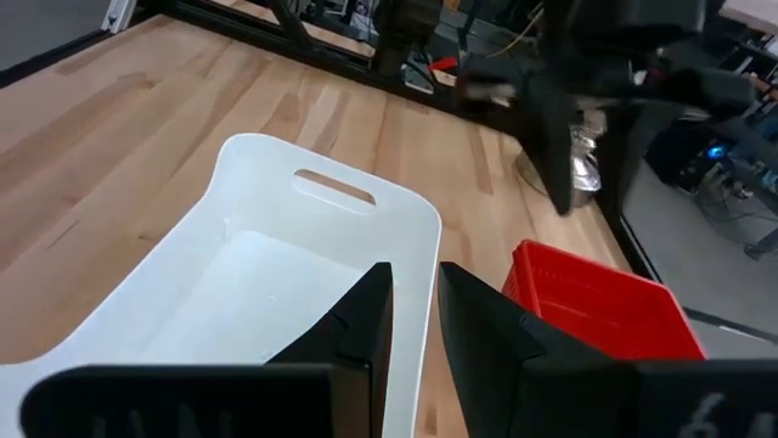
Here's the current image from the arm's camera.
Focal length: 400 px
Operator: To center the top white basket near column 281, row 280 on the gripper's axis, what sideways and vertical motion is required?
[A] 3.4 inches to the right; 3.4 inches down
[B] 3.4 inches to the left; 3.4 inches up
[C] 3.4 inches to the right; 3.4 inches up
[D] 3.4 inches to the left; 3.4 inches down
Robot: [D]
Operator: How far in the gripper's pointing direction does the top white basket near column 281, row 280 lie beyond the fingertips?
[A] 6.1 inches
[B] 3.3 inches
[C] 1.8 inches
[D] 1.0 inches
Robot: [A]
